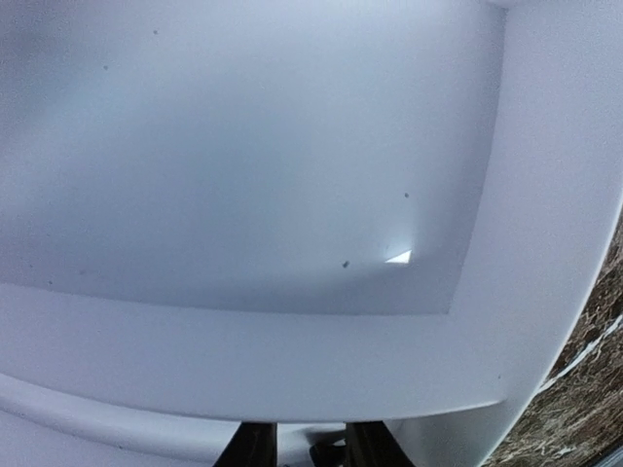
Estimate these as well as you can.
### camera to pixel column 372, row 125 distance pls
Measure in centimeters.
6.3

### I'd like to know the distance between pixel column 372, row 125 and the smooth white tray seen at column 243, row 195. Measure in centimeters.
2.9

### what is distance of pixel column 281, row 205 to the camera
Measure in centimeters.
6.9

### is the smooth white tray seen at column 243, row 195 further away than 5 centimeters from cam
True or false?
True.

